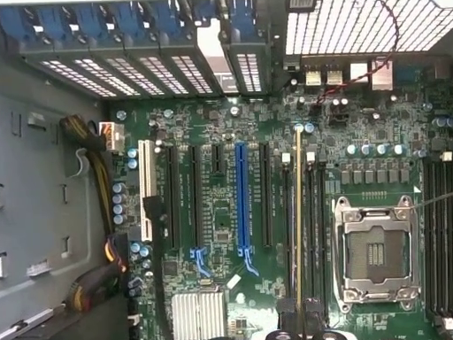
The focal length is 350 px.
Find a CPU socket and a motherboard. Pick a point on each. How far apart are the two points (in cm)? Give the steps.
CPU socket: pixel (373, 238), depth ≈ 30.8 cm
Motherboard: pixel (338, 201), depth ≈ 30.9 cm
Offset across the image ≈ 4.5 cm
Depth offset = 30.9 - 30.8 = 0.1 cm
Straight-line distance = √(offset across the image² + depth offset²) = √(4.5² + 0.1²) = 4.5 cm
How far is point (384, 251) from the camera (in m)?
0.309
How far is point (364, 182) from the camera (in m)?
0.310
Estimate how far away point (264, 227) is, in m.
0.303
